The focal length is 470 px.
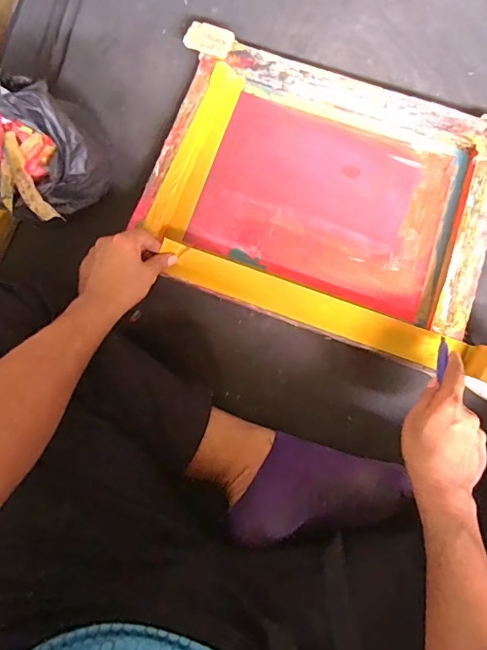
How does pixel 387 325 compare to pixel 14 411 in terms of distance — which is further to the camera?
pixel 387 325

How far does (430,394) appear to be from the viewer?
53.5 centimetres

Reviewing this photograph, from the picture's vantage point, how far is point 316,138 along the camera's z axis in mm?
683

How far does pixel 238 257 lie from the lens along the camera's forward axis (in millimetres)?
668

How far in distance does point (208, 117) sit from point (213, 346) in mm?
337

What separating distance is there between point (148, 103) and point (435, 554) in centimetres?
67.9

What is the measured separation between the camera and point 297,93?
2.193 ft

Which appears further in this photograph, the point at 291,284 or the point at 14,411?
the point at 291,284

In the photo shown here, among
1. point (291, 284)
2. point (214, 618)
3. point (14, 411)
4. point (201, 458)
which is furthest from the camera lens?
point (291, 284)

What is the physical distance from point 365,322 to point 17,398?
1.359 feet

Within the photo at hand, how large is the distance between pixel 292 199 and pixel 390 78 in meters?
0.26

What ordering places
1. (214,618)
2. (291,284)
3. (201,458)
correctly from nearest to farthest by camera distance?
(214,618), (201,458), (291,284)

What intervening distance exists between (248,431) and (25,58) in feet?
2.28

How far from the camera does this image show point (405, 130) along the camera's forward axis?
654mm

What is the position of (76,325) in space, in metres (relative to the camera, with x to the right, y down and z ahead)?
(-0.177, -0.004, 0.514)

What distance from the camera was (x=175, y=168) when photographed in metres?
0.66

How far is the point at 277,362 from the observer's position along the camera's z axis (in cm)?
65.0

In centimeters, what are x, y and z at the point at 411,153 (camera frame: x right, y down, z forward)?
(25.4, -26.0, 66.5)

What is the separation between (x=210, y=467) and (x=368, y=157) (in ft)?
1.58

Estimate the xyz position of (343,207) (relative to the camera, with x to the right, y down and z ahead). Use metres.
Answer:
(0.149, -0.175, 0.668)

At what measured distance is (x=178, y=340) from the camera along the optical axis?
63.9 cm

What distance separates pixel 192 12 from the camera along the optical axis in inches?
27.70
